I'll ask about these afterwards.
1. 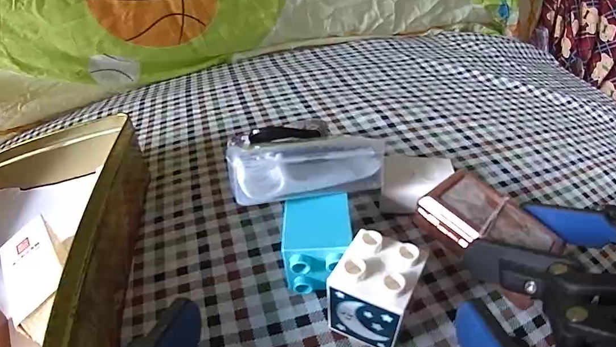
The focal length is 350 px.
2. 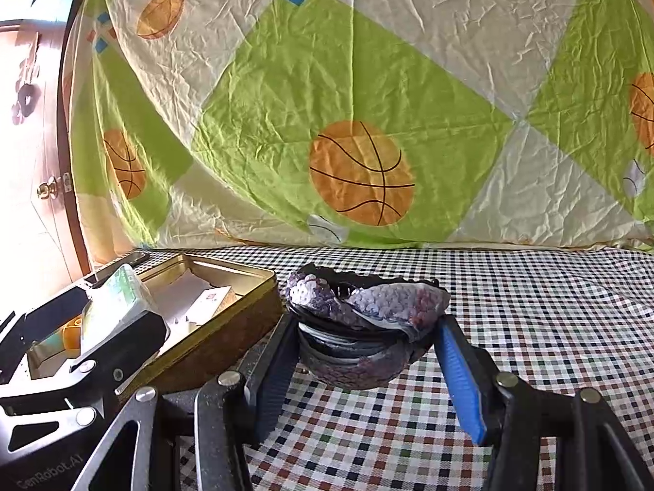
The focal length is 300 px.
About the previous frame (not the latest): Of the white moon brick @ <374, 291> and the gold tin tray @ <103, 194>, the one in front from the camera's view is the white moon brick.
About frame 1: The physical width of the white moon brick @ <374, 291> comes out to 0.031 meters.
